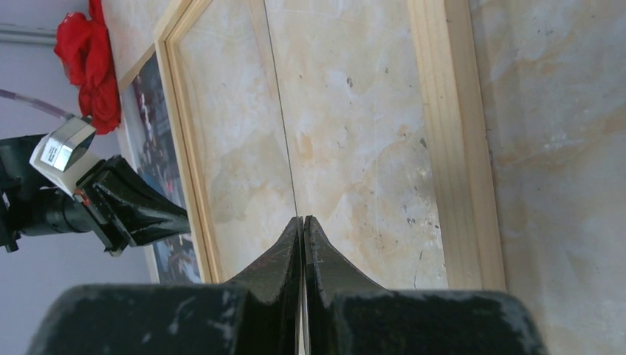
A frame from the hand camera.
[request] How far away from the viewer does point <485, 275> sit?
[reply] ~12.2 centimeters
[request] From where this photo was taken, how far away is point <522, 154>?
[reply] ~12.1 centimeters
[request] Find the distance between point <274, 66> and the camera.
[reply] ~23.0 centimeters
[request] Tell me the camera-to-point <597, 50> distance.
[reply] ~10.0 centimeters
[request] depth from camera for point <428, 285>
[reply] ~16.3 centimeters
